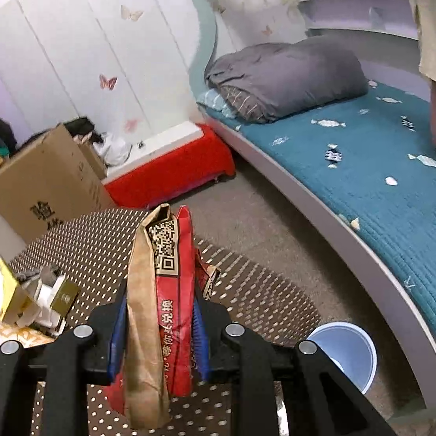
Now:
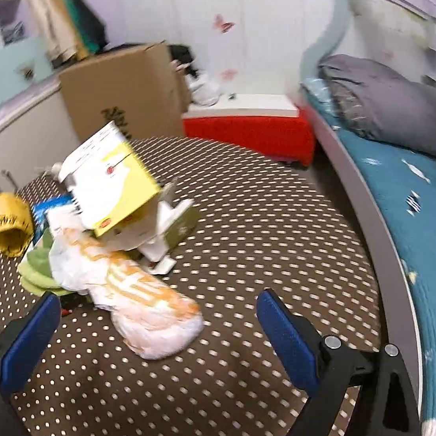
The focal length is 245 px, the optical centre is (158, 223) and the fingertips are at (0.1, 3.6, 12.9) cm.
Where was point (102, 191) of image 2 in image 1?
out of view
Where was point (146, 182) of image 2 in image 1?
[11, 282]
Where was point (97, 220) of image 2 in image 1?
out of view
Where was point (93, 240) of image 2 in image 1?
[7, 325]
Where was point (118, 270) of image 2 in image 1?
[22, 338]
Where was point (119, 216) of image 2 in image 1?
[4, 308]
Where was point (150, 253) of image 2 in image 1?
[46, 322]
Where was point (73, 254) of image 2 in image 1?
out of view
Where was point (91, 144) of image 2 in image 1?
out of view
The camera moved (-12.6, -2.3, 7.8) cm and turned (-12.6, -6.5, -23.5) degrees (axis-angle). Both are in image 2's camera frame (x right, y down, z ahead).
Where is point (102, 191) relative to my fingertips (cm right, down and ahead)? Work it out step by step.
Same point in image 1: out of view, so can't triangulate
Depth by eye ≈ 17.7 cm
Right of the camera = (x - centre x) * depth / focal length = (102 - 158) * 17.7 / 245 = -4.0 cm
Down from the camera = (y - centre y) * depth / focal length = (191 - 223) * 17.7 / 245 = -2.3 cm
Offset = (right, down, depth) - fingertips = (-4.0, -2.3, 17.7) - (0.1, 3.6, 12.9) = (-4.1, -5.9, 4.8) cm
Between the fingers? no
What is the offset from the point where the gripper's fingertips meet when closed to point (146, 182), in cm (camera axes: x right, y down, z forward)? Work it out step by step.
Same point in image 1: (11, 282)
Lens distortion: too large to triangulate
Depth by eye ≈ 16.4 cm
Right of the camera = (x - centre x) * depth / focal length = (146 - 158) * 16.4 / 245 = -0.8 cm
Down from the camera = (y - centre y) * depth / focal length = (182 - 223) * 16.4 / 245 = -2.7 cm
Offset = (right, down, depth) - fingertips = (-0.8, -2.7, 16.4) - (0.1, 3.6, 12.9) = (-0.9, -6.3, 3.5) cm
Between the fingers? no
